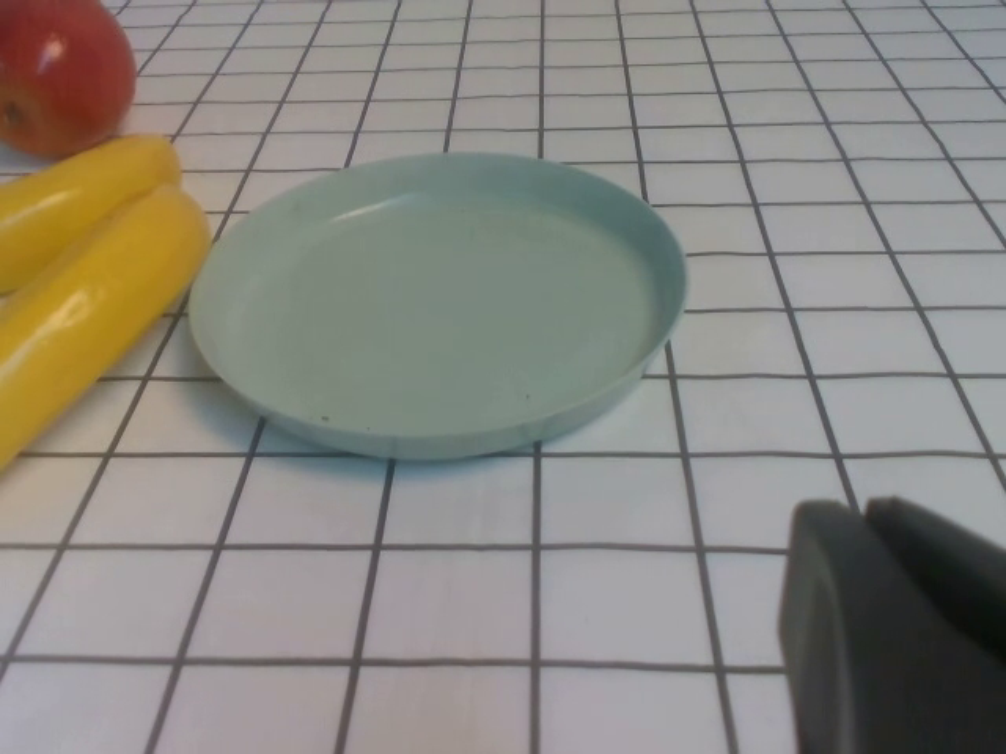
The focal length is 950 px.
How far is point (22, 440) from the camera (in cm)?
31.3
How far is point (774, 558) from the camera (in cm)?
29.1
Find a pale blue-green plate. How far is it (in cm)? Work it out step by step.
Location: (439, 299)
Edges: (187, 307), (682, 307)
Span in the image = 682 − 187 = 495 px
True span ≈ 18.9 cm
Distance = focal length × true span ÷ span in the image = 950 × 18.9 ÷ 495 = 36.3 cm
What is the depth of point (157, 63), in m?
0.61
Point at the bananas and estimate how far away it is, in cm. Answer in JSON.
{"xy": [79, 267], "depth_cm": 33.7}
